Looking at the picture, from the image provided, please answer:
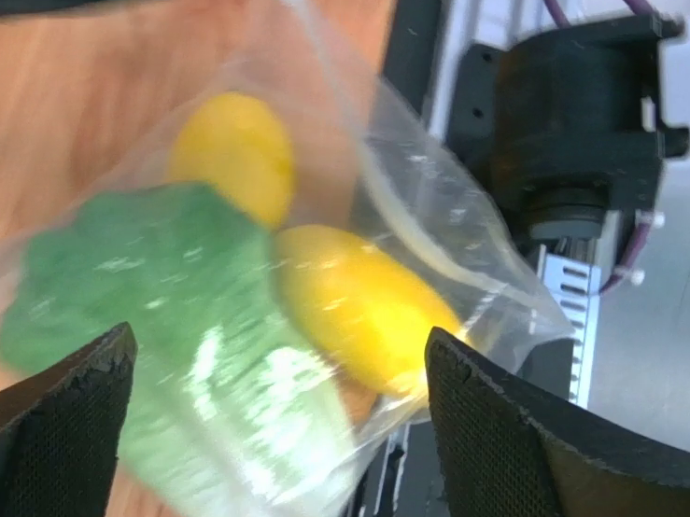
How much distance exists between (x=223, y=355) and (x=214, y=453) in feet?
0.133

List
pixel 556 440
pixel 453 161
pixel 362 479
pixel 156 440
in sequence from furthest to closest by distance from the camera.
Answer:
pixel 453 161 → pixel 362 479 → pixel 156 440 → pixel 556 440

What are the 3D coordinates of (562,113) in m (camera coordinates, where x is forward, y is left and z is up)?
(0.257, -0.088, 0.059)

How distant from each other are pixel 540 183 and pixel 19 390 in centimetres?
22.4

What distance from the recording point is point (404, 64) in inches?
16.00

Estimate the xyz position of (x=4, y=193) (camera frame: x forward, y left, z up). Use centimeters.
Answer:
(32.3, 19.2, 3.7)

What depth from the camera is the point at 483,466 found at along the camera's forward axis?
0.110 m

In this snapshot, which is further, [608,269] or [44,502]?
[608,269]

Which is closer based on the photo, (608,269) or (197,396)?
(197,396)

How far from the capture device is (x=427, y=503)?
0.351 metres

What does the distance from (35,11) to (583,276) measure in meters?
0.350

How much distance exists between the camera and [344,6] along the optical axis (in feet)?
1.303

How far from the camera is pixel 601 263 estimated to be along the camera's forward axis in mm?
406

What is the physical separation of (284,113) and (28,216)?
16.2 cm

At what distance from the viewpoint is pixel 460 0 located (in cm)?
42.1

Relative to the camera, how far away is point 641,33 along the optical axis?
0.827ft

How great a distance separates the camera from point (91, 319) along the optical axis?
0.243 m
